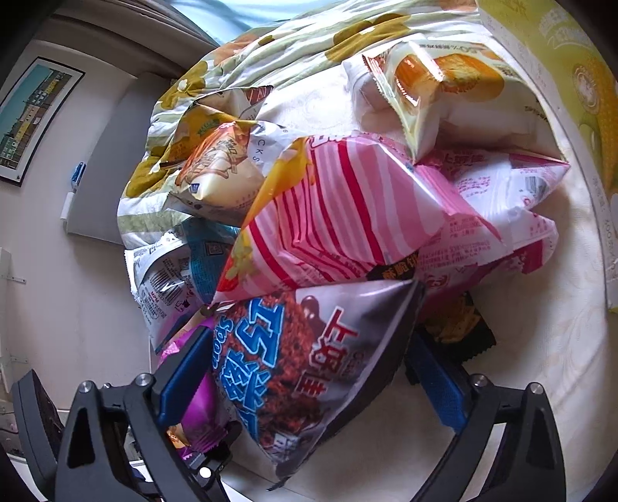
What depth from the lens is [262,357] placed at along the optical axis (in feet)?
0.258

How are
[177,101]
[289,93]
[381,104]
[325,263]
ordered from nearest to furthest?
[325,263] → [381,104] → [289,93] → [177,101]

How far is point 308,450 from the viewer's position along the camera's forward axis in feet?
0.237

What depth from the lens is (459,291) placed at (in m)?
0.093

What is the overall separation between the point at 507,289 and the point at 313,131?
0.193 metres

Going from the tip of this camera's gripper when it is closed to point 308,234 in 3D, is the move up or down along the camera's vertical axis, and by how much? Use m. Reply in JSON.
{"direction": "up", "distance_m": 0.047}

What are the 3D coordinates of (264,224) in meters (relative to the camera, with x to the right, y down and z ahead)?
(-0.017, -0.015, 0.087)

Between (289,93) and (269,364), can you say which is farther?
(289,93)

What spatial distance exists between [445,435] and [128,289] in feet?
4.403

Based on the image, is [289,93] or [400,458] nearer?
[400,458]

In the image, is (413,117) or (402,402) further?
(402,402)

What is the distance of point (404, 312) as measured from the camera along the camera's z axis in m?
0.065

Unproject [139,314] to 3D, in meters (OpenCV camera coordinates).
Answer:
(-0.915, 0.274, 1.014)

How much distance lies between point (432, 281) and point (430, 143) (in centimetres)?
6.4

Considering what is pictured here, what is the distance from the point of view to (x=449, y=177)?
0.090 m

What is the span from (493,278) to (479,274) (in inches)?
0.87

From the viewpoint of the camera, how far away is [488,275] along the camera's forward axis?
0.090m

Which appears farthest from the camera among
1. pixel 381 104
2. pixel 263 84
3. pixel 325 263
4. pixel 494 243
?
pixel 263 84

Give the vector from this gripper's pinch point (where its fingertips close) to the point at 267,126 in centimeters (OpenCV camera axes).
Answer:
(-3.2, -13.7, 2.2)

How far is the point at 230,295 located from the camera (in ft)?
0.300

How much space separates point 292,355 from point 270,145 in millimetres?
136

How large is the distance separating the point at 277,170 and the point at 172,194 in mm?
98

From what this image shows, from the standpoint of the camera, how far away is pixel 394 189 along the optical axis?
0.208 ft

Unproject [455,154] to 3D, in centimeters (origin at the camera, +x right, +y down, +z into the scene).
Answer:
(7.4, -5.6, 9.5)

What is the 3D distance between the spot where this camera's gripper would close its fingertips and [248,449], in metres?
0.148

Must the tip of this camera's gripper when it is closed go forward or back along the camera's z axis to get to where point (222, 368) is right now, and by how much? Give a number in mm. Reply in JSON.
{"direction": "back", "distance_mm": 40}

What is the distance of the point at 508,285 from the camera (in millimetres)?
93
